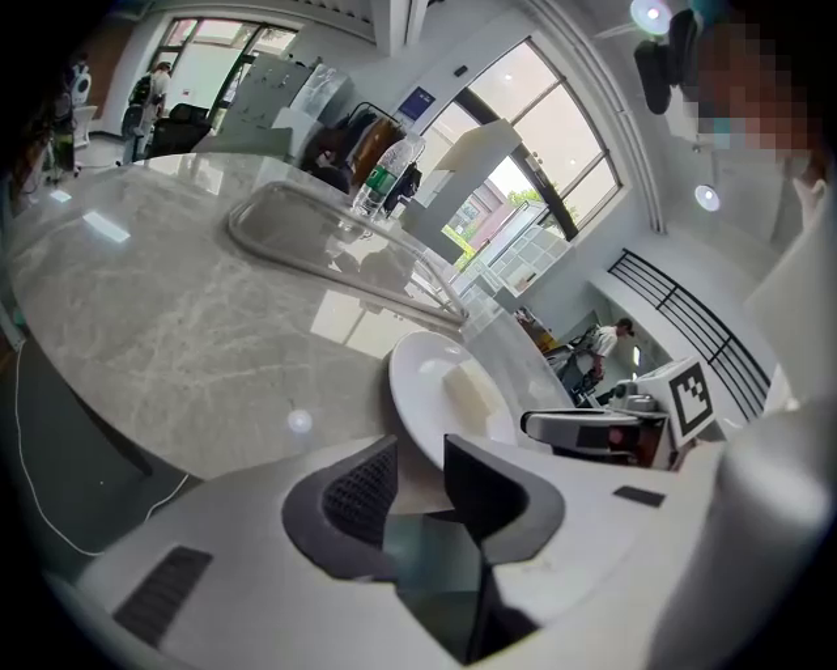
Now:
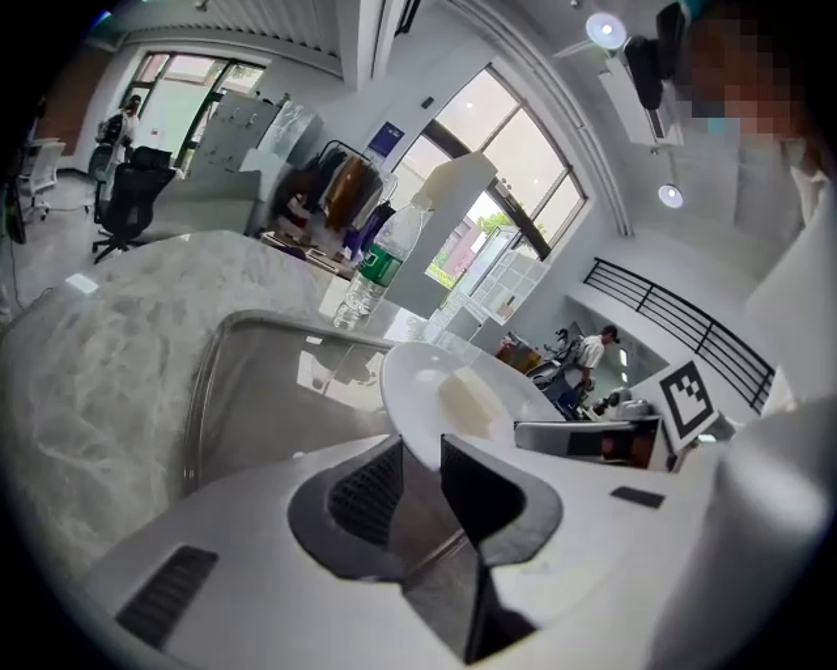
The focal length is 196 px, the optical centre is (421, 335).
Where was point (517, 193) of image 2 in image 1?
[548, 169]
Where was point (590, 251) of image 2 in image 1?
[619, 241]
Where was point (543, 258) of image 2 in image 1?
[569, 239]
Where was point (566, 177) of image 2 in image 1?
[602, 160]
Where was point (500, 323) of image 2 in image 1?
[514, 295]
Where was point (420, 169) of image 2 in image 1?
[449, 134]
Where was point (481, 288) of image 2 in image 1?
[501, 260]
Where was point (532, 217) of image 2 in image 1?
[562, 196]
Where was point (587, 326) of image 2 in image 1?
[605, 316]
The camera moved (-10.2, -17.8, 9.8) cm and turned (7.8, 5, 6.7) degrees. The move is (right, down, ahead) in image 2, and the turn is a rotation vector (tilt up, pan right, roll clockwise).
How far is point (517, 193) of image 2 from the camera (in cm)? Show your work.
Match in image 1: (548, 169)
Lens distortion: too large to triangulate
Depth ≈ 305.8 cm
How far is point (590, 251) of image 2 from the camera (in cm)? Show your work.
Match in image 1: (619, 241)
Lens distortion: too large to triangulate
Depth ≈ 375.6 cm
